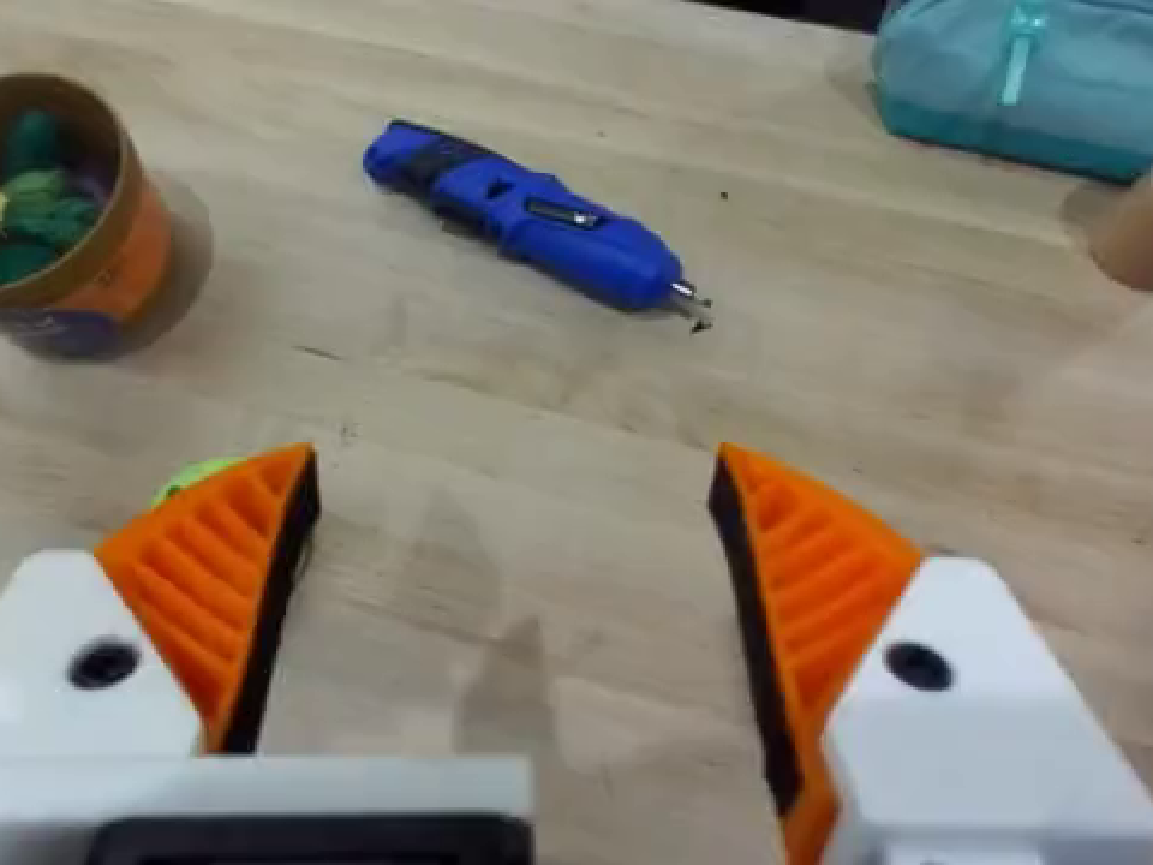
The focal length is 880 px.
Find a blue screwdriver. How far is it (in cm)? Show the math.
Position in the image: (508, 203)
Edges: (374, 140), (709, 303)
Size in pixels = √((709 − 374)² + (303 − 140)²) = 373 px
Physical size ≈ 21.9 cm
Distance from the camera = focal length × physical size / size in pixels = 880 × 21.9 / 373 = 51.7 cm
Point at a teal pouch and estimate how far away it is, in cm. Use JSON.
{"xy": [1062, 85], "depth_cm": 47.4}
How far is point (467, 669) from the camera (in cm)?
48.9
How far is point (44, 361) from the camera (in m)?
0.54
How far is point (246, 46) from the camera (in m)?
0.57
